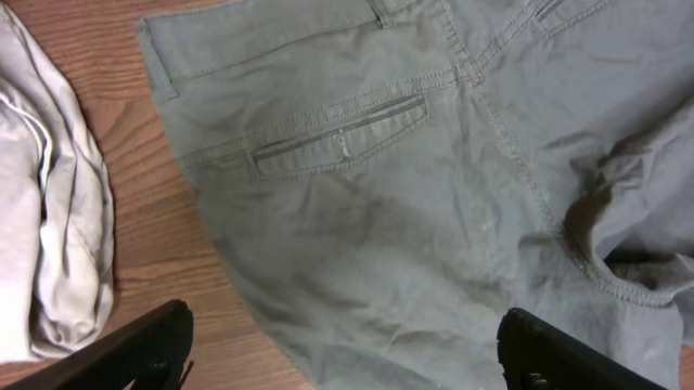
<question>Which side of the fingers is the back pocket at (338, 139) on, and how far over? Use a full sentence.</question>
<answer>To be in line with the back pocket at (338, 139), the fingertips should slide 7 mm left.</answer>
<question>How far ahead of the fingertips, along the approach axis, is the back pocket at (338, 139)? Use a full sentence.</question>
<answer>Projected onto the approach axis, the distance from the fingertips to the back pocket at (338, 139) comes to 192 mm.</answer>
